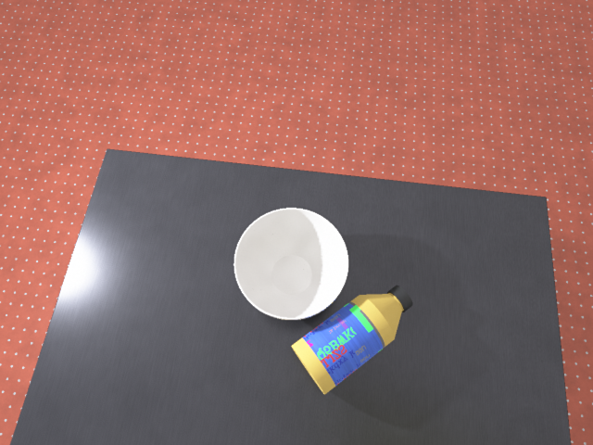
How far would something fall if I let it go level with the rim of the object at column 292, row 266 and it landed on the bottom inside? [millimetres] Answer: 67 millimeters.
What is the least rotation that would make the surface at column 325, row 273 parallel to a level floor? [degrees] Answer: 44 deg.
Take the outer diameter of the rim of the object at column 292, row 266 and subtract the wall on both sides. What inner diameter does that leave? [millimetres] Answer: 127 millimeters.
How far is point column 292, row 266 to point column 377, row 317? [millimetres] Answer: 134 millimeters.
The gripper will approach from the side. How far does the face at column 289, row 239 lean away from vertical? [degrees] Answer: 46 deg.
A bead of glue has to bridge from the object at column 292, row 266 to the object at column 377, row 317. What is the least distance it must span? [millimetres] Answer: 13 millimeters.
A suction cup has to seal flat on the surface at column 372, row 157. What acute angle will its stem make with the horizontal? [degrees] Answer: 90 deg.
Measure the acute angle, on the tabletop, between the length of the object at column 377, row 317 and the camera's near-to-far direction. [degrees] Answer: 54 deg.
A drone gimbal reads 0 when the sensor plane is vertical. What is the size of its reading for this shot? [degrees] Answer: 69 deg.
